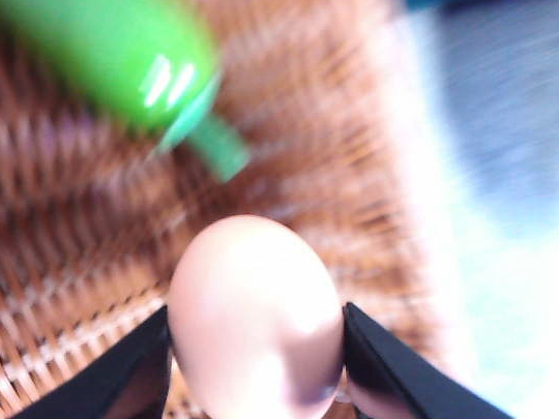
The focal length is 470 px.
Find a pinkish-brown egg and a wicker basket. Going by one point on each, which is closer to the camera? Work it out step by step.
Pinkish-brown egg: at (257, 320), depth ≈ 10.6 cm
Wicker basket: at (63, 225), depth ≈ 14.2 cm
Depths: 10.6 < 14.2
Answer: pinkish-brown egg
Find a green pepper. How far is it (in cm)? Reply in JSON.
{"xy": [114, 28], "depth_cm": 10.9}
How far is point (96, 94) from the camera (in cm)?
11.5
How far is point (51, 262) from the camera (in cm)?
14.1
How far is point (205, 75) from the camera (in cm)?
12.1
